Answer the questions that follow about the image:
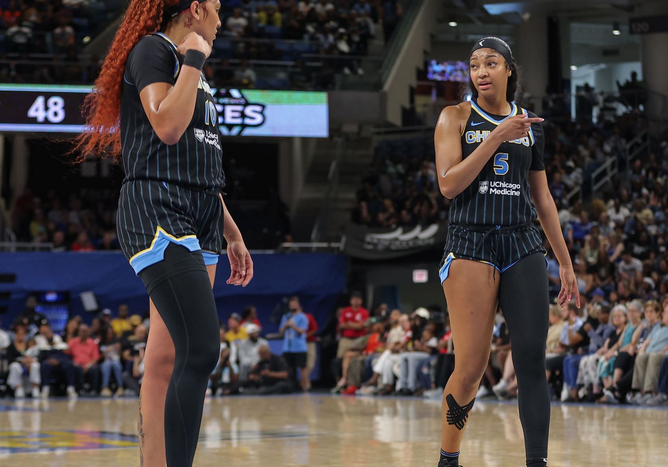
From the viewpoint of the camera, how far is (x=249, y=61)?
1938 centimetres

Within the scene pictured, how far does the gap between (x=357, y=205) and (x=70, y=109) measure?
19.0 feet

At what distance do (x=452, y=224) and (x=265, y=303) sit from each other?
590 inches

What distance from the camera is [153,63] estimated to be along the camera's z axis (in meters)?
3.57

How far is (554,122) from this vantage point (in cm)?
2208

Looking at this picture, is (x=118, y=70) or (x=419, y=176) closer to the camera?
(x=118, y=70)

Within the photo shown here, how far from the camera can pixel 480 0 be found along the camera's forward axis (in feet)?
72.7

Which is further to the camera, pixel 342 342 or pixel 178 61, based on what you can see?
pixel 342 342

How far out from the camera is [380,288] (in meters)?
20.0

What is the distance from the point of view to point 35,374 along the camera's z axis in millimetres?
16055

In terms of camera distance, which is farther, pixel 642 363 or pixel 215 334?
pixel 642 363

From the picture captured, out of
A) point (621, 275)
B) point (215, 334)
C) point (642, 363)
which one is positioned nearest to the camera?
point (215, 334)

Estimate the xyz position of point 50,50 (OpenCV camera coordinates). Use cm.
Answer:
(-491, -318, 1906)

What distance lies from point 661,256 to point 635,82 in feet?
26.4

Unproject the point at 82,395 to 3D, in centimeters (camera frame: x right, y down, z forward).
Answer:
(-377, 243, 1641)

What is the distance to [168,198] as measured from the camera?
11.7ft

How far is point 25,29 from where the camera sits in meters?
19.5

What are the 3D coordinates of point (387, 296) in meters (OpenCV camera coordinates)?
(0.99, 1.16, 20.04)

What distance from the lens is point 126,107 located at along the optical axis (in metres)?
3.71

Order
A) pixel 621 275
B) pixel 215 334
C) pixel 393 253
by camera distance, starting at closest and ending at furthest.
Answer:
pixel 215 334
pixel 621 275
pixel 393 253

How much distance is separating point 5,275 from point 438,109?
967cm

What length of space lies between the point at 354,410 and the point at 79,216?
11.4m

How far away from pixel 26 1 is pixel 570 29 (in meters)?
13.6
